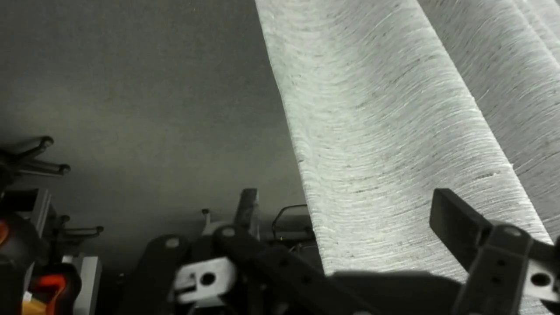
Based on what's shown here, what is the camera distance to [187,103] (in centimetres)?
202.5

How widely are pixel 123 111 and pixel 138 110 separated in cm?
9.1

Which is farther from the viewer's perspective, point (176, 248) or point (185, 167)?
point (185, 167)

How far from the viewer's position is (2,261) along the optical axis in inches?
68.25

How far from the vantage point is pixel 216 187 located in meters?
3.020

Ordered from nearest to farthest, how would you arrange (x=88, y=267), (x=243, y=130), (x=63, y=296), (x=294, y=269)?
(x=294, y=269) → (x=243, y=130) → (x=63, y=296) → (x=88, y=267)

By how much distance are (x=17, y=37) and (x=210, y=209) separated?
2.258 m

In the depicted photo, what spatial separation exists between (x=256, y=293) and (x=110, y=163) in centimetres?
275.0

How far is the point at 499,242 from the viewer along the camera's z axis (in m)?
0.107

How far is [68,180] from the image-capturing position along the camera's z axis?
2.649m

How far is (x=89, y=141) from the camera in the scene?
2.246 metres

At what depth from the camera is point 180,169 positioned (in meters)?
2.688

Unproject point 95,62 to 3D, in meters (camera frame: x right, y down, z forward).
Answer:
(-0.986, -0.509, 1.698)

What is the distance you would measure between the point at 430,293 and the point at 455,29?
1.482ft

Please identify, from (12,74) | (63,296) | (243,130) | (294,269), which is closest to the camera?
(294,269)

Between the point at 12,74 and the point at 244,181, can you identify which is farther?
the point at 244,181

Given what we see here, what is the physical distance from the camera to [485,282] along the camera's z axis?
8.3 cm

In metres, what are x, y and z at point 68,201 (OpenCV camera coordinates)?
(-1.967, 0.396, 2.956)

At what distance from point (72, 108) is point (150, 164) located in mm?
746

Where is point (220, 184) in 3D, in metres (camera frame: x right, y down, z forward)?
(-0.575, 0.236, 2.978)

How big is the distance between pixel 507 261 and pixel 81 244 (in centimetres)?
466.9

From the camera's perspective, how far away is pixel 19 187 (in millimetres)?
2652

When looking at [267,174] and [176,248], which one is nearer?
[176,248]
